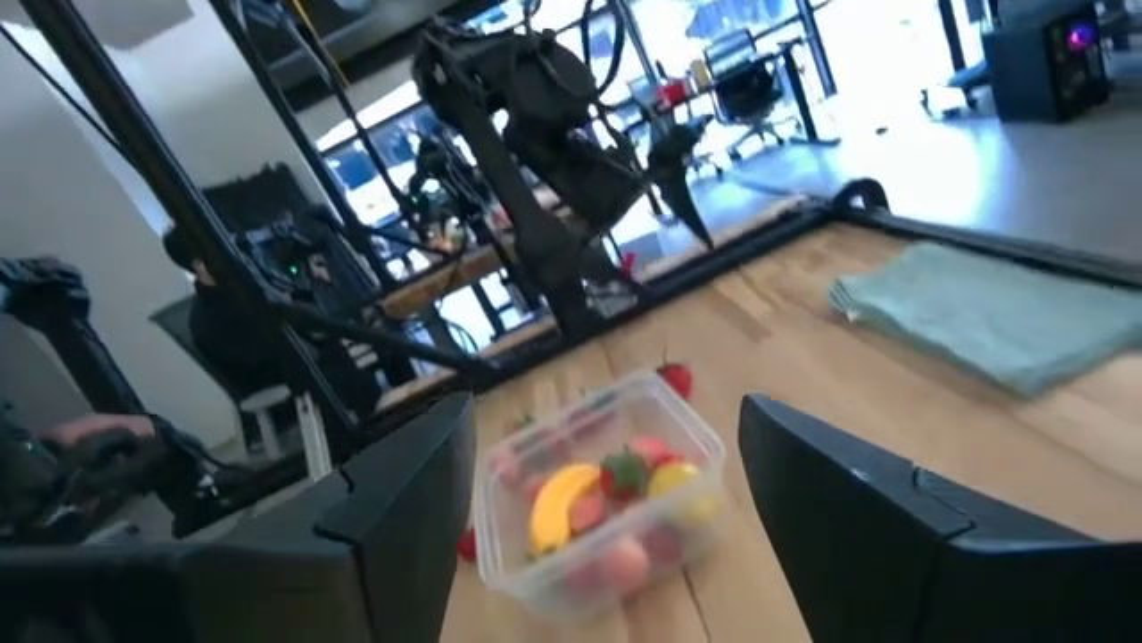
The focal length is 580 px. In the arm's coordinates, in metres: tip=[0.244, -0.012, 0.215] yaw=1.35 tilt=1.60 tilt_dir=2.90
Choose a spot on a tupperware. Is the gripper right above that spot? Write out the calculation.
Tupperware: at (598, 492)
Spot straight below the gripper: below the image
Offset right in the image ≈ -0.082 m
Offset up in the image ≈ 0.290 m
Image right, in the arm's axes = (cos(yaw), sin(yaw)) = (cos(1.35), sin(1.35)) = (0.219, 0.976)
Image up, in the arm's axes = (-sin(yaw), cos(yaw)) = (-0.976, 0.219)
Move = offset right * image right + offset up * image up = -0.082 * (0.219, 0.976) + 0.290 * (-0.976, 0.219) = (-0.301, -0.017) m
Goal = tip + move = (0.244, -0.012) + (-0.301, -0.017) = (-0.057, -0.029) m
Length of the move = sqrt((-0.301)^2 + (-0.017)^2) = 0.301 m
Lined up (within 0.02 m)? 0.301 >= 0.02, so no
